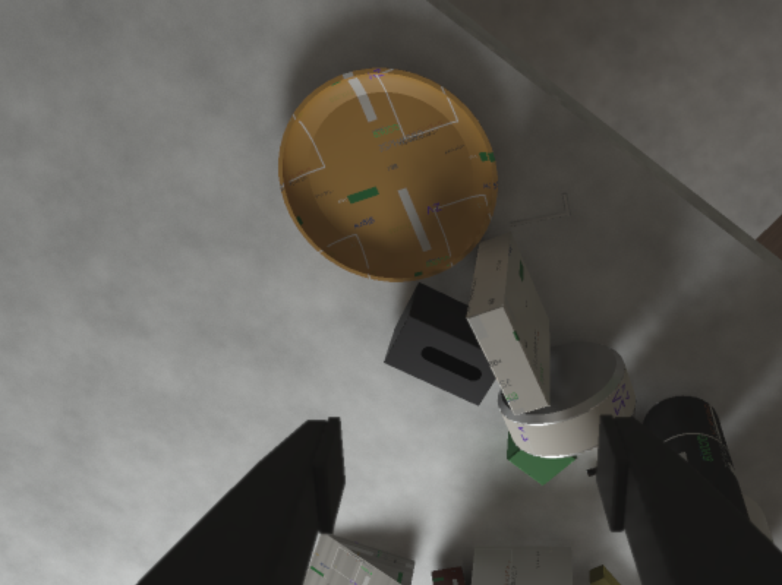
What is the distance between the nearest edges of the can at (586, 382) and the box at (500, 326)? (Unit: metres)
0.02
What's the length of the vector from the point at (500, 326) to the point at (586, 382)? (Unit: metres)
0.09
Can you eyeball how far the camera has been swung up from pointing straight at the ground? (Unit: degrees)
29
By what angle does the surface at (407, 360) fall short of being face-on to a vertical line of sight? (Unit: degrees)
0
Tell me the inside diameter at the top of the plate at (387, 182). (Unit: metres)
0.13
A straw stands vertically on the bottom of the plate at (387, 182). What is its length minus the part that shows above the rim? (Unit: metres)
0.01
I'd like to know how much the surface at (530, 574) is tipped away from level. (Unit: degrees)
90
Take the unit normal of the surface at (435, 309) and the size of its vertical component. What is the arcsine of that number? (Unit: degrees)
0
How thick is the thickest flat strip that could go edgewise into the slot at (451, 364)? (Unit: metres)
0.01
